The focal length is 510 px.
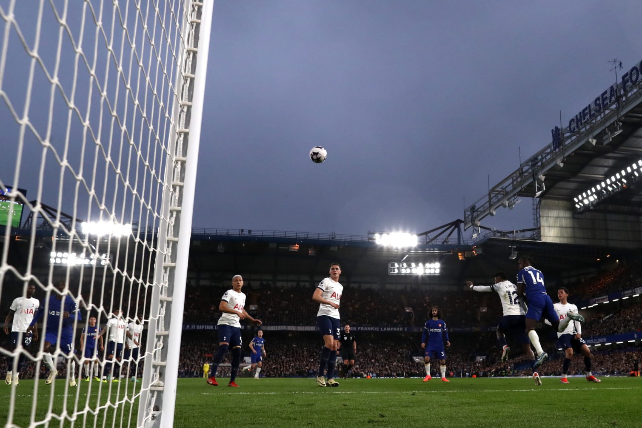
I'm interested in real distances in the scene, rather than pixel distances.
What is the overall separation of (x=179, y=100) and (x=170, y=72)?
21 centimetres

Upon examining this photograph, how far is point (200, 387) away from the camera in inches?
371

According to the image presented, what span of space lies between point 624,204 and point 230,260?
29014 mm

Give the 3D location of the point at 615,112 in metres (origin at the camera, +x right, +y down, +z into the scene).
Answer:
(14.53, -5.02, 24.97)

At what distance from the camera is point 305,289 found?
42669 millimetres

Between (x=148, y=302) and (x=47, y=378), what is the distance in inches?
480

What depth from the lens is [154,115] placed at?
3.44 metres

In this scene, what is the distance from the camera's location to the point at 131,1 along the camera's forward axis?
2.99 meters

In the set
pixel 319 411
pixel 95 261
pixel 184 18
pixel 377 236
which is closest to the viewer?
pixel 95 261

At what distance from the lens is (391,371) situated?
36.6 m

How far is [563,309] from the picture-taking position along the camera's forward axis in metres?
10.9

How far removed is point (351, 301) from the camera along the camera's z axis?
41.5 m

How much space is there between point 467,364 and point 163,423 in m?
39.4

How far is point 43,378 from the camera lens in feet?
76.8

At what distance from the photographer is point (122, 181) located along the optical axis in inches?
118

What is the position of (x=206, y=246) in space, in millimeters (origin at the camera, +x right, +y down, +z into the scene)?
(-8369, 2374, 36827)

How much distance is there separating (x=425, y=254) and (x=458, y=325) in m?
6.46

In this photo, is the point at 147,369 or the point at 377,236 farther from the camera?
the point at 377,236

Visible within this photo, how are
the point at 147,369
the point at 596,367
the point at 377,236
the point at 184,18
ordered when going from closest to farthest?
the point at 147,369
the point at 184,18
the point at 596,367
the point at 377,236

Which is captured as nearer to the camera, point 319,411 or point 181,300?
point 181,300

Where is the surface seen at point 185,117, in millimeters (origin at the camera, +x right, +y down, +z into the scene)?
(-995, -708, 3721)

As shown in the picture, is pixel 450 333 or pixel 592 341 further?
pixel 450 333

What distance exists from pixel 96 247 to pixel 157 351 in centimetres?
109
